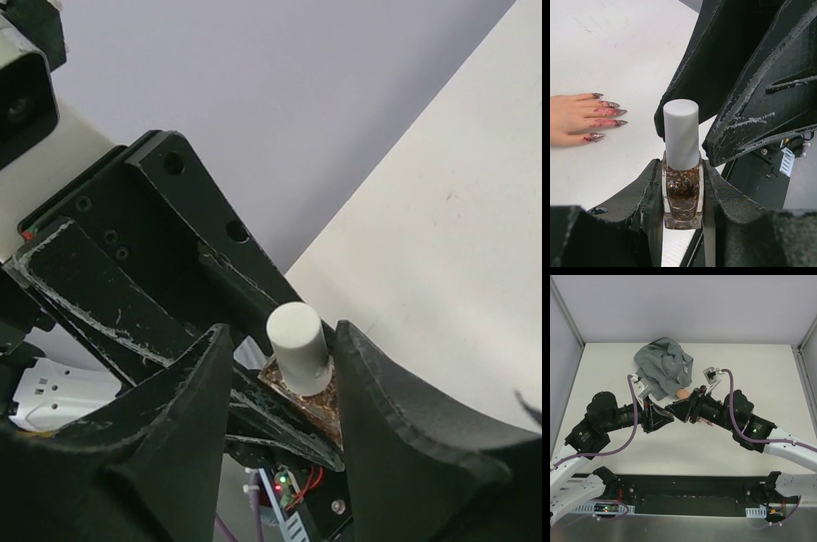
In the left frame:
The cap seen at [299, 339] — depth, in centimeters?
13.3 centimeters or so.
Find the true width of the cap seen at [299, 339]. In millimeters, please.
I'd estimate 15 millimeters.
